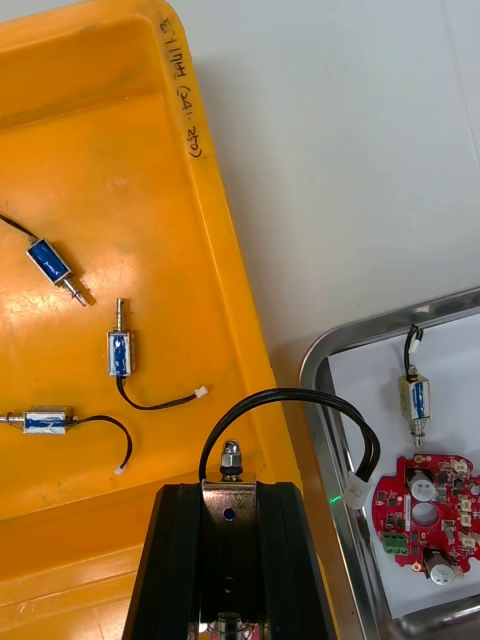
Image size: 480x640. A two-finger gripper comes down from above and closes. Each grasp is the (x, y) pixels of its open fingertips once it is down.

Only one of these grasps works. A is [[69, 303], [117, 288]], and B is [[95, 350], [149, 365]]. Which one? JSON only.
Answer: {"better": "B", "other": "slips"}

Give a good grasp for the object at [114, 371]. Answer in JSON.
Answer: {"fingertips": [[95, 358], [152, 352]]}

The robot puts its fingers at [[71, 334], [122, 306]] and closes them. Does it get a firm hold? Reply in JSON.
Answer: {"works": false, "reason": "misses"}

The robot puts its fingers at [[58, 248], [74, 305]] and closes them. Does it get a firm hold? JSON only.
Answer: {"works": false, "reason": "finger_hits_object"}

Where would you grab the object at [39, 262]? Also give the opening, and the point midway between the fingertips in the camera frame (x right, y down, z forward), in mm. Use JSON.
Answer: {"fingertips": [[42, 290], [86, 257]], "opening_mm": 39, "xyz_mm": [-115, -25, 272]}

